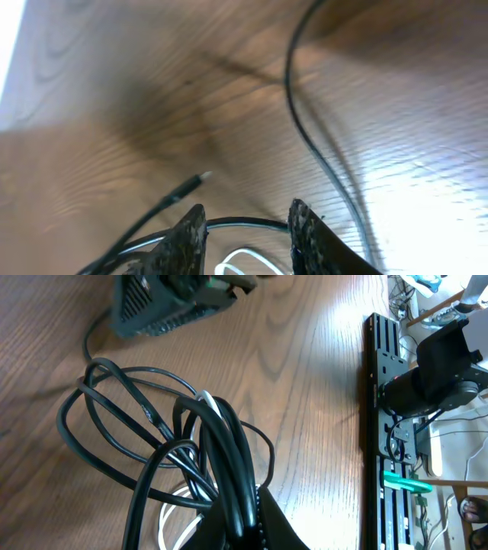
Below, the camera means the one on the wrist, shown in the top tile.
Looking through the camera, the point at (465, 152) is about 14 cm away.
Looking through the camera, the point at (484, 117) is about 13 cm away.
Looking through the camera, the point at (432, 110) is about 14 cm away.
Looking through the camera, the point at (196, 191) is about 28 cm away.
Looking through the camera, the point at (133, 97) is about 30 cm away.
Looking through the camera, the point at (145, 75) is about 28 cm away.
